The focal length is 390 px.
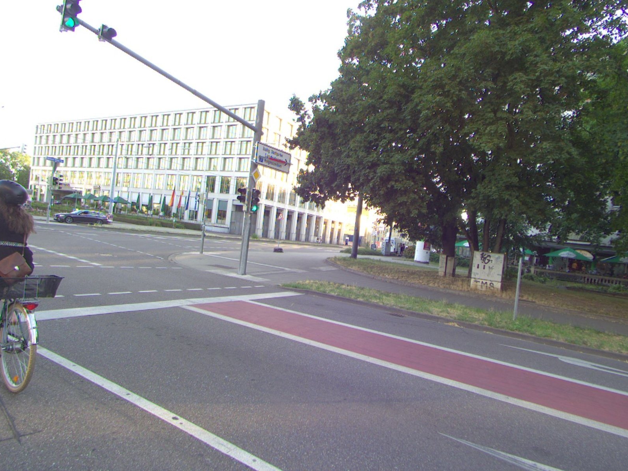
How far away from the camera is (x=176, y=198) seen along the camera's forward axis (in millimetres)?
78404

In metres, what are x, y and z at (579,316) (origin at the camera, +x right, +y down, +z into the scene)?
(8.97, 2.63, 13.13)

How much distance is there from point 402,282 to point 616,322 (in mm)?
7333

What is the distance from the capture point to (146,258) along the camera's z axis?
16.3 meters

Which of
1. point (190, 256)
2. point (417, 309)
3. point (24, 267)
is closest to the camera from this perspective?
point (24, 267)

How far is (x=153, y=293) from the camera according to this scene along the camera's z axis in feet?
28.1

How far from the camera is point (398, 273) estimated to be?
1934cm

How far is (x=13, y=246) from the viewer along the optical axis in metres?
3.25

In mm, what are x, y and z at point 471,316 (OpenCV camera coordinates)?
(4231, 2092, 10393)

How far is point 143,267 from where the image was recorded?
528 inches

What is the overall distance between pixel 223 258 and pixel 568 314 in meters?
14.9

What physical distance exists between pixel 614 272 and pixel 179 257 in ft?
149

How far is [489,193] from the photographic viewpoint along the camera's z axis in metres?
12.5

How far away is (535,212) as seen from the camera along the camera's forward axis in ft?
41.3

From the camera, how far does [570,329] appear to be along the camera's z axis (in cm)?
1032

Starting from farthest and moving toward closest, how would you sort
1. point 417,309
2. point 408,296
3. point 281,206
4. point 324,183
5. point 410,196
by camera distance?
point 281,206
point 324,183
point 410,196
point 408,296
point 417,309

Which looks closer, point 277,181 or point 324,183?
point 324,183

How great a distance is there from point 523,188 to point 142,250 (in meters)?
16.5

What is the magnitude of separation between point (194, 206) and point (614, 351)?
7404cm

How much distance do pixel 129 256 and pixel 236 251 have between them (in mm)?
10548

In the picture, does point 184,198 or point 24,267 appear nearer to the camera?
point 24,267

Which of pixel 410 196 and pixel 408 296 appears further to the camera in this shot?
pixel 410 196

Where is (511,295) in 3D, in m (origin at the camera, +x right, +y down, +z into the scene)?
(7.65, 2.26, 15.04)
